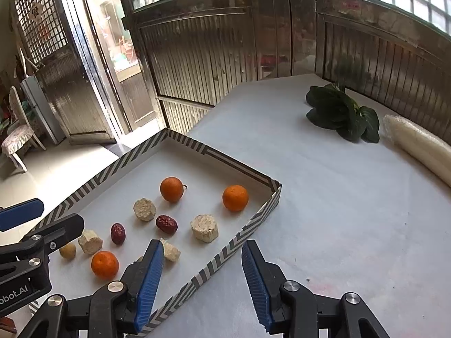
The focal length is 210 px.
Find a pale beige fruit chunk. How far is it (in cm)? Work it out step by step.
Pixel: (204, 226)
Endpoints: (199, 215), (210, 241)
Size in pixels = √((210 − 199)² + (241 − 215)²) = 28 px
True size ≈ 3.3 cm
Depth = focal length × true size / size in pixels = 210 × 3.3 / 28 = 24.8 cm
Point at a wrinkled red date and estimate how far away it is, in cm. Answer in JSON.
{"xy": [166, 223], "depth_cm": 24.9}
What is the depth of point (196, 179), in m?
0.306
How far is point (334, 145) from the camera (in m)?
0.310
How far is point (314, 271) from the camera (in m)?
0.191
